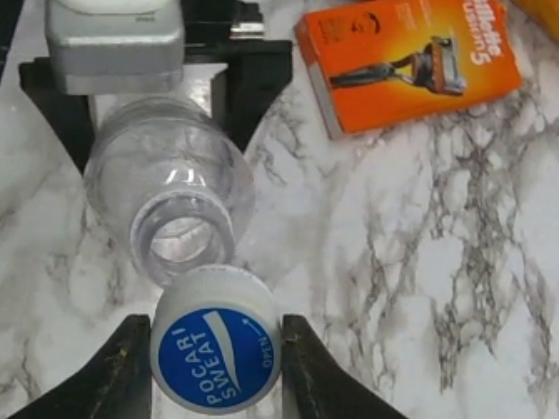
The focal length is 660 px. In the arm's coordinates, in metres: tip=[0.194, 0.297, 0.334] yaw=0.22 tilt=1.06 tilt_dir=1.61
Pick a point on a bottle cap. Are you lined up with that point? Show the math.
Bottle cap: pixel (214, 351)
Going straight down, the gripper lands at: (219, 332)
Offset right in the picture: about -0.006 m
Offset up in the picture: about -0.005 m
Picture right, in the arm's axes = (cos(yaw), sin(yaw)) = (cos(0.22), sin(0.22)) = (0.976, 0.218)
Picture up, in the arm's axes = (-sin(yaw), cos(yaw)) = (-0.218, 0.976)
Move = offset right * picture right + offset up * picture up = -0.006 * (0.976, 0.218) + (-0.005) * (-0.218, 0.976) = (-0.005, -0.006) m
Goal = tip + move = (0.194, 0.297) + (-0.005, -0.006) = (0.189, 0.291) m
Length of the move = sqrt((-0.005)^2 + (-0.006)^2) = 0.008 m
Lined up (within 0.02 m)? 0.008 < 0.02, so yes
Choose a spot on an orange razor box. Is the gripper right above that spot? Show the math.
Orange razor box: pixel (411, 57)
Going straight down, the gripper lands at: (219, 332)
Offset right in the picture: about 0.236 m
Offset up in the picture: about 0.228 m
Picture right, in the arm's axes = (cos(yaw), sin(yaw)) = (cos(0.22), sin(0.22)) = (0.976, 0.218)
Picture up, in the arm's axes = (-sin(yaw), cos(yaw)) = (-0.218, 0.976)
Move = offset right * picture right + offset up * picture up = 0.236 * (0.976, 0.218) + 0.228 * (-0.218, 0.976) = (0.181, 0.274) m
Goal = tip + move = (0.194, 0.297) + (0.181, 0.274) = (0.375, 0.571) m
Length of the move = sqrt(0.181^2 + 0.274^2) = 0.328 m
Lined up (within 0.02 m)? 0.328 >= 0.02, so no
